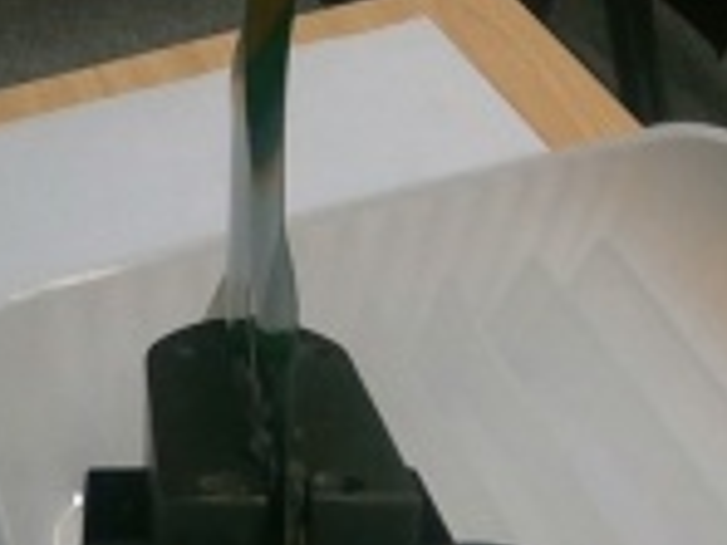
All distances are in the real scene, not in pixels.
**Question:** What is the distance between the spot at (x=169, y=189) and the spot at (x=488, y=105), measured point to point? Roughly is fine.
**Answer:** 14 cm.

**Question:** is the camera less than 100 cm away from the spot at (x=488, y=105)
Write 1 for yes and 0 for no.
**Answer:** 1

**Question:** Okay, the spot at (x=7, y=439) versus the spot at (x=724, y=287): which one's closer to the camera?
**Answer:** The spot at (x=7, y=439).

